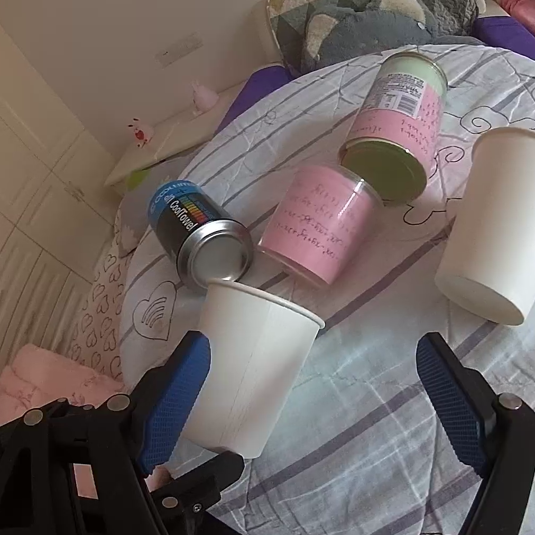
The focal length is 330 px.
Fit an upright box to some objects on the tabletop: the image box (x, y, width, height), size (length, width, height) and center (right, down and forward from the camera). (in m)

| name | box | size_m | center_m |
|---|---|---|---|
| pink plastic cup | [258, 165, 124, 120] | [0.071, 0.045, 0.056] | [0.037, -0.023, 0.209] |

